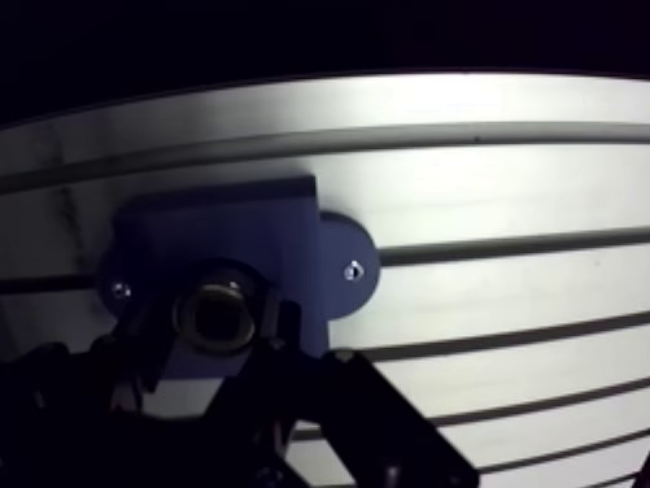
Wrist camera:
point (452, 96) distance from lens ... 17.8 centimetres.
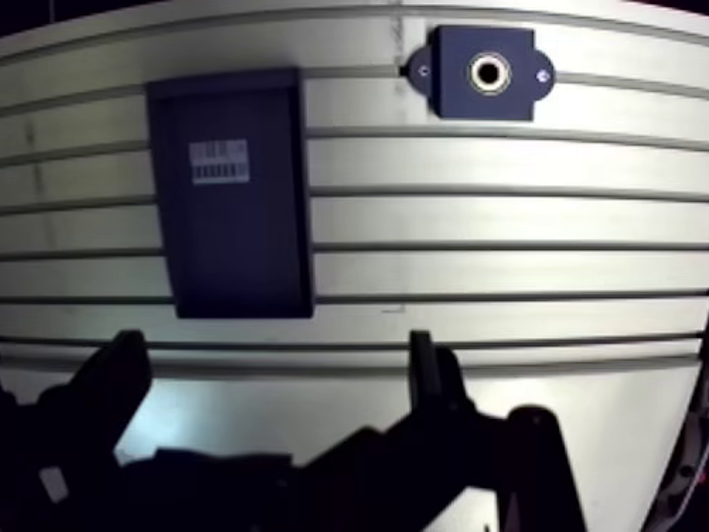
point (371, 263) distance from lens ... 47.7 centimetres.
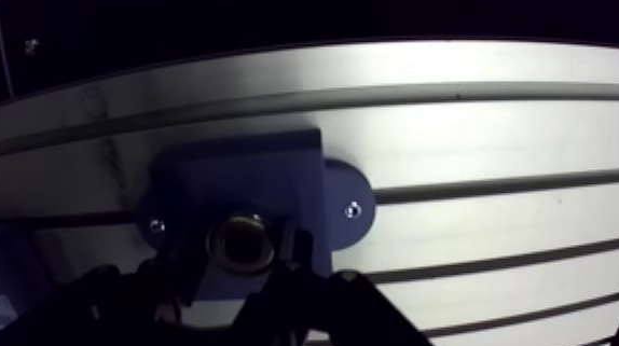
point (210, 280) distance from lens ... 18.9 centimetres.
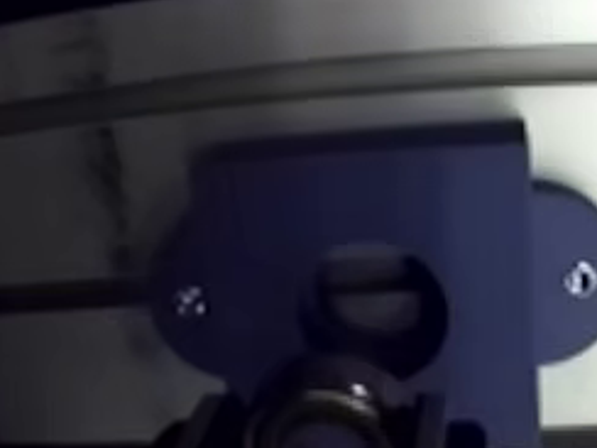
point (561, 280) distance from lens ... 21.5 centimetres.
